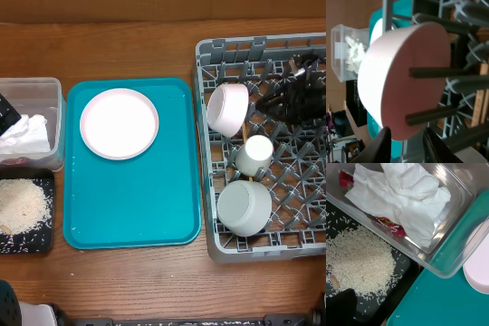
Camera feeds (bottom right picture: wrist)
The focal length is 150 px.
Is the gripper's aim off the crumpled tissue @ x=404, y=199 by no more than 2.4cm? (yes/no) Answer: no
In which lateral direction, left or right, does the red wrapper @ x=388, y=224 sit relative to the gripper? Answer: left
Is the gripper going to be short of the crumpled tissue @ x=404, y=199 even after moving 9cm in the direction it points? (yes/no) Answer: yes
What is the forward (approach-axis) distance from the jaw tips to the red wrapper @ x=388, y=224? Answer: 170mm
